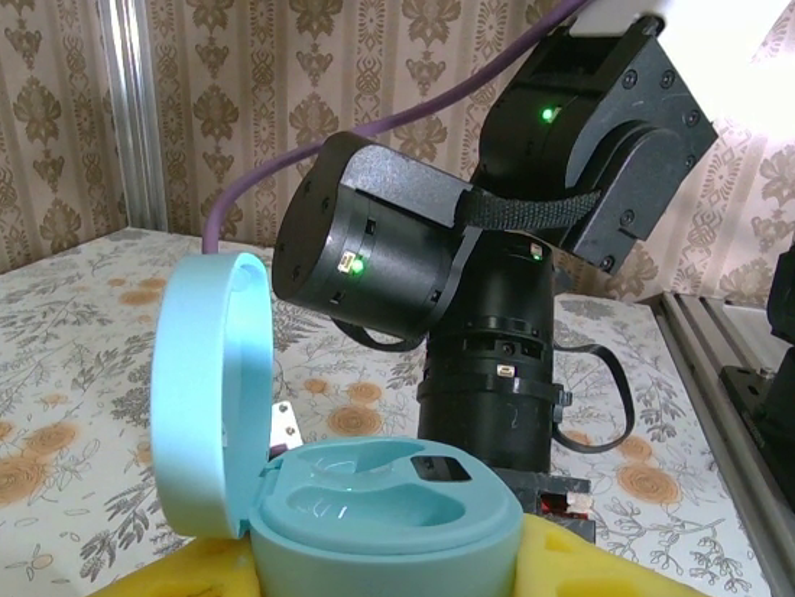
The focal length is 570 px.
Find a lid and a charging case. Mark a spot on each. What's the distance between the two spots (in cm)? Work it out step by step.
Lid: pixel (213, 340), depth ≈ 6.2 cm
Charging case: pixel (386, 538), depth ≈ 6.6 cm
Difference across the image ≈ 3.0 cm
Depth difference = 6.6 - 6.2 = 0.4 cm
Total distance = sqrt(difference across the image^2 + depth difference^2) = sqrt(3.0^2 + 0.4^2) = 3.0 cm
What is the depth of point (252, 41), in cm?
70.6
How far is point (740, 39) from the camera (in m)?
0.21
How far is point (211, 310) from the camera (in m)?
0.06
